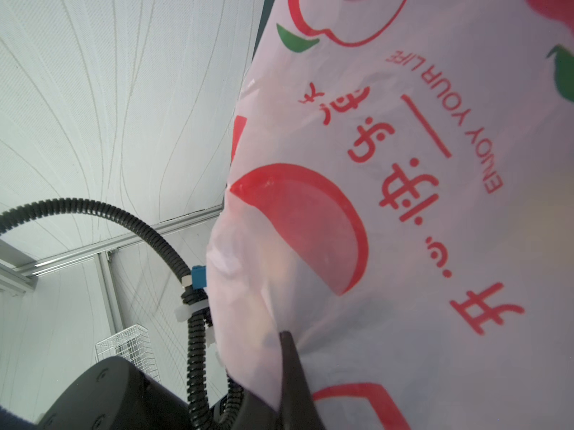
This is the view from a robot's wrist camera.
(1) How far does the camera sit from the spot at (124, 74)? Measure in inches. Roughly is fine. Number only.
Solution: 15
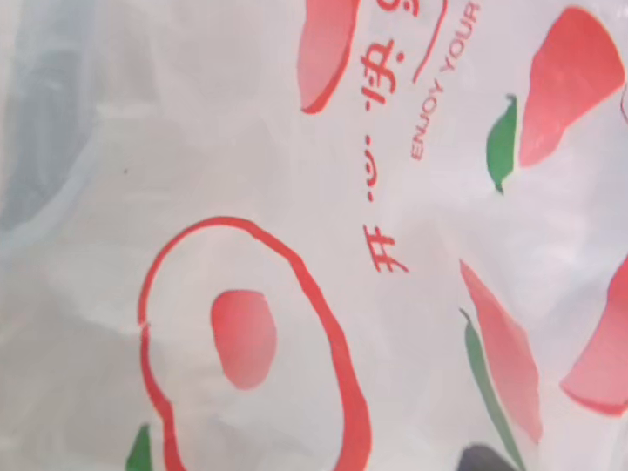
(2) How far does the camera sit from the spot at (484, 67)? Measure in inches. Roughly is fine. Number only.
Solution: 9
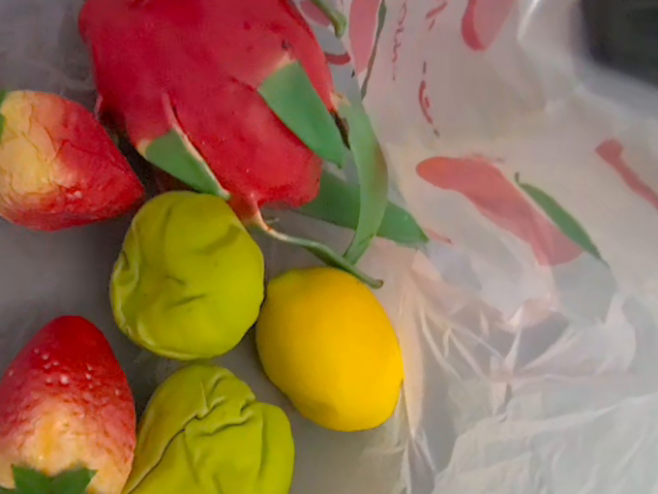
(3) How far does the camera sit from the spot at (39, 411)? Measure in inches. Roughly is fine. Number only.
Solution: 8
